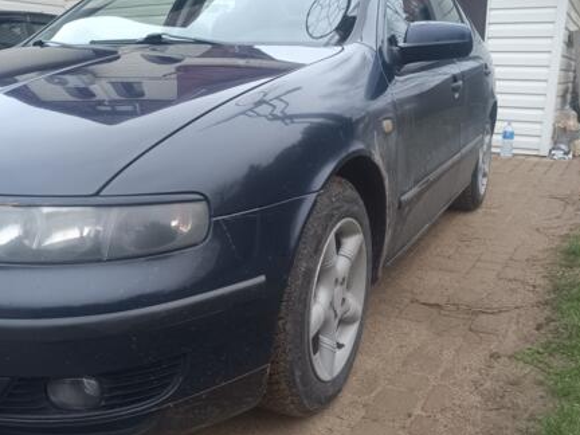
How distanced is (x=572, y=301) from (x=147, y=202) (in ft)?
7.62

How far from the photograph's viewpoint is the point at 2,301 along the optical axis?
1.40 m

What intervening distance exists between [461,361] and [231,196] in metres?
1.42

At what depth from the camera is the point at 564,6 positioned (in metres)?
7.49

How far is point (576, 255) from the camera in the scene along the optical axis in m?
3.83

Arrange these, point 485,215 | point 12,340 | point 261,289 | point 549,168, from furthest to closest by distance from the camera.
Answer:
point 549,168, point 485,215, point 261,289, point 12,340

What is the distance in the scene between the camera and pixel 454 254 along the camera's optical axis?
159 inches

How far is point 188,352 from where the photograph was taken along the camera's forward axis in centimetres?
160

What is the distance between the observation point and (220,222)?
1609 millimetres

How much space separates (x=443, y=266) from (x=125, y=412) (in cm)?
256

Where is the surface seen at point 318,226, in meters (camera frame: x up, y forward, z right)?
(-0.03, 1.97, 0.08)

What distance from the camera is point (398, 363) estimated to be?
262cm

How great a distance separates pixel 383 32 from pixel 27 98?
1412 mm

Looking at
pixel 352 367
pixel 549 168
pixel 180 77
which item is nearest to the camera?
pixel 180 77

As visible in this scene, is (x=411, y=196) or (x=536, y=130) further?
(x=536, y=130)

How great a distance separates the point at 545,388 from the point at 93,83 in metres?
1.84

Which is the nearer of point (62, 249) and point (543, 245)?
point (62, 249)

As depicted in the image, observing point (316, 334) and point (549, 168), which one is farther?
point (549, 168)

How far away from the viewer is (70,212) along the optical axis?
1469 mm

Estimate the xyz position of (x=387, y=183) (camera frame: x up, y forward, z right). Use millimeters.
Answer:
(124, 2472, 352)

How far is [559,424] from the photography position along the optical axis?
212cm

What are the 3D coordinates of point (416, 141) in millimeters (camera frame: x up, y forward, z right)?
(315, 2842, 526)

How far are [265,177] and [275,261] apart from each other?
220mm
